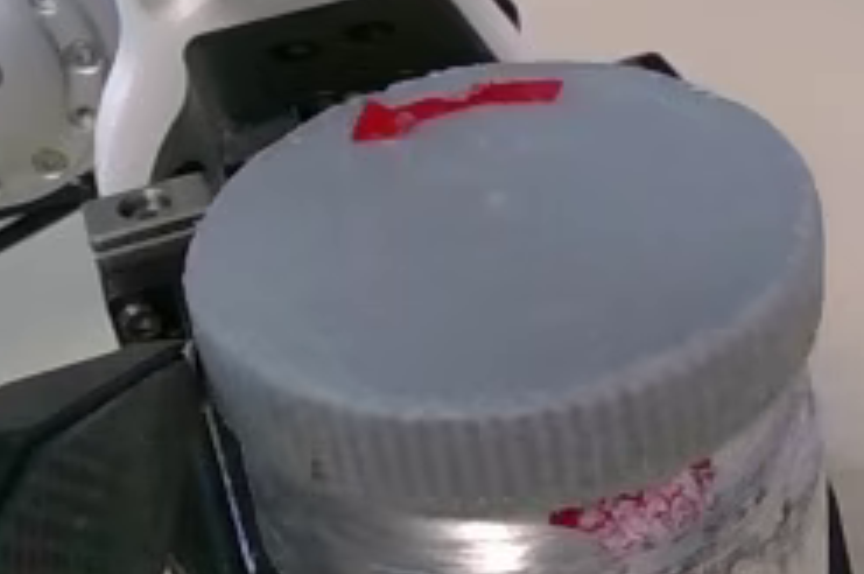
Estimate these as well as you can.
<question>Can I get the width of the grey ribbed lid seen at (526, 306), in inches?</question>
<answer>1.9 in</answer>
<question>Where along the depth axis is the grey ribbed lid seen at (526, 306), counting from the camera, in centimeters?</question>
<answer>10.0 cm</answer>
